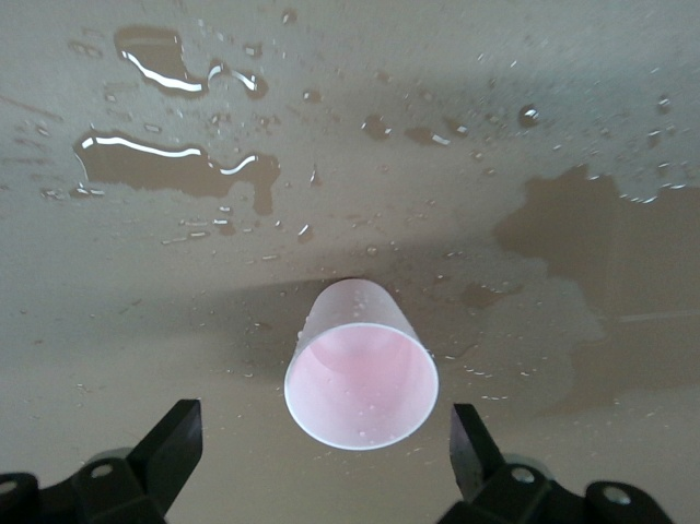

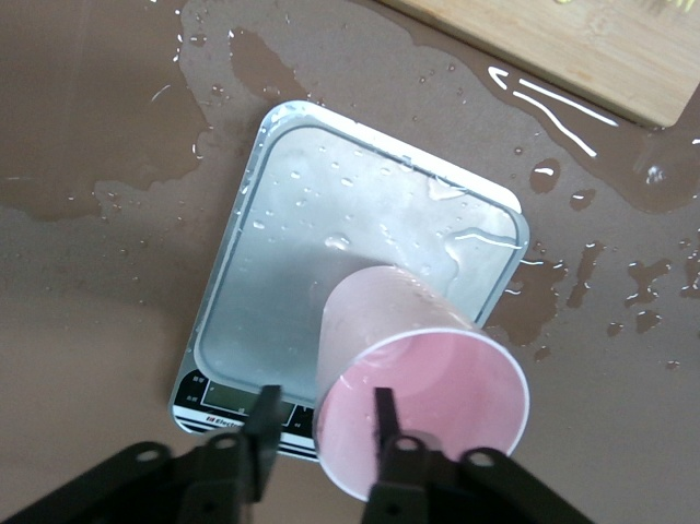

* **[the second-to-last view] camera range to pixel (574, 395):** 32.5 cm
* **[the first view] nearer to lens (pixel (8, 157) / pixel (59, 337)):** Pixel (8, 157)
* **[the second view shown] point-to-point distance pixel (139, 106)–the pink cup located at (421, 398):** 19.8 cm
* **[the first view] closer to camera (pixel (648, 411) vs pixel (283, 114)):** Pixel (283, 114)
